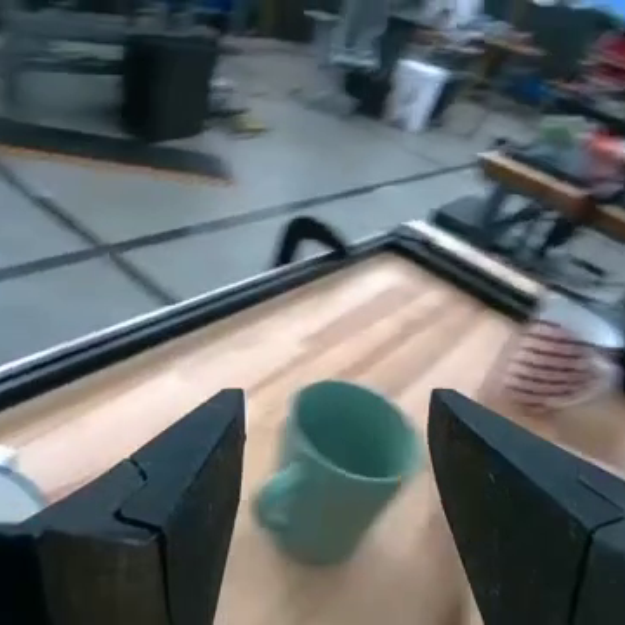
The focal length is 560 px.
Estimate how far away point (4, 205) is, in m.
2.423
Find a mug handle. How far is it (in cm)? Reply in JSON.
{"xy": [273, 502], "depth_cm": 32.2}
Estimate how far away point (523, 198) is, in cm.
192.4
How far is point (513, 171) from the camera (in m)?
1.717
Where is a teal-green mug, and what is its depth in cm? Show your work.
Pixel: (349, 440)
Endpoints: (275, 538), (383, 397)
Size in the image = √((383 − 275)² + (538 − 397)²) = 178 px
True size ≈ 11.8 cm
Distance from the camera = focal length × true size ÷ size in the image = 560 × 11.8 ÷ 178 = 37.1 cm
